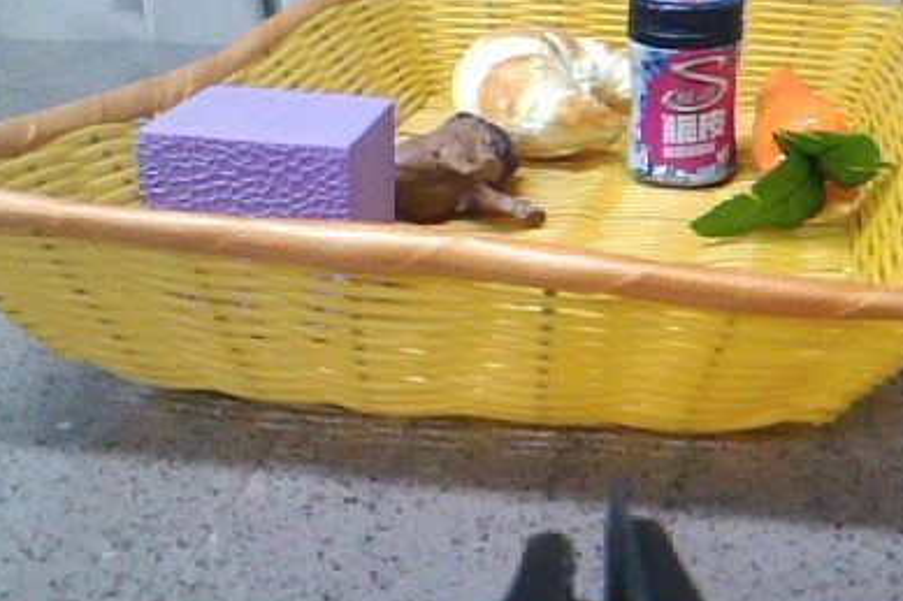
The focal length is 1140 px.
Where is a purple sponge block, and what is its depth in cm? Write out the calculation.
Location: (242, 149)
Edges: (139, 143), (394, 158)
Apparent size = √((394 − 139)² + (158 − 143)²) = 255 px
True size ≈ 7.5 cm
Depth = focal length × true size / apparent size = 1140 × 7.5 / 255 = 33.5 cm
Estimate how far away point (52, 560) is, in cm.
26.8
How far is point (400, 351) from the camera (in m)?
0.277
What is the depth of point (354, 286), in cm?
26.1
